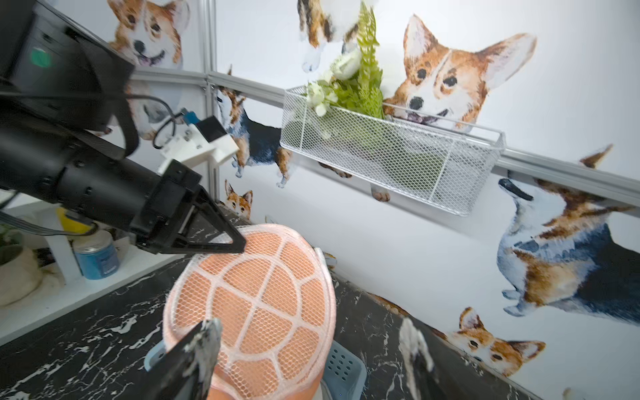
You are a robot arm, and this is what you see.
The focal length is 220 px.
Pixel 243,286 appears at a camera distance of 24 cm.
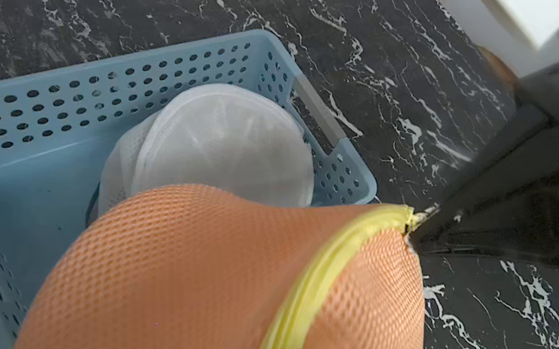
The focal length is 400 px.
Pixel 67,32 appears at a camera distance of 49 cm.
